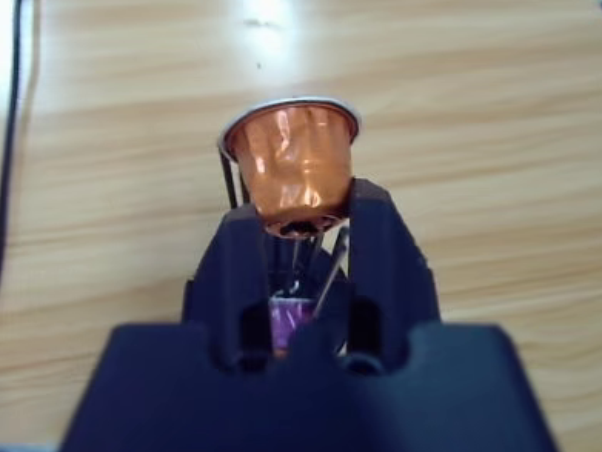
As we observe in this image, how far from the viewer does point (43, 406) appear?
0.31 meters

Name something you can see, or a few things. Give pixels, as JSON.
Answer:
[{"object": "crinkled orange foil capsule", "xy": [293, 165]}]

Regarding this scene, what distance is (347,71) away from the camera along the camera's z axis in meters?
0.43

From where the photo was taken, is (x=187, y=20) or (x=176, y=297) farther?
(x=187, y=20)

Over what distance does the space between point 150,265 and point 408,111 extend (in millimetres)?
259

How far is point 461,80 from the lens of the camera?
429 mm

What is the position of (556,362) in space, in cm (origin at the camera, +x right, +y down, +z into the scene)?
(19.1, 10.2, 34.1)

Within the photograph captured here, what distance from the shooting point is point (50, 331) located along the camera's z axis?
1.070 ft

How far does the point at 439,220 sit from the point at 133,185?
252mm

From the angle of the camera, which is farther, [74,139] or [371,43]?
[371,43]

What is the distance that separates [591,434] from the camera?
324 millimetres

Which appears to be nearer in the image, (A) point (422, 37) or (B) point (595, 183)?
(B) point (595, 183)

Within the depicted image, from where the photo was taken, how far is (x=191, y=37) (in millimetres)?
429

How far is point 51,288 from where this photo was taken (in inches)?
13.26

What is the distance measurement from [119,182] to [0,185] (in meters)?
0.09

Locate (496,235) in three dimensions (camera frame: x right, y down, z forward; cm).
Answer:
(16.1, 0.8, 37.4)

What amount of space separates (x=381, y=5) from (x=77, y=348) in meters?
0.41

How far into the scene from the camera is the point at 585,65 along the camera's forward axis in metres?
0.45
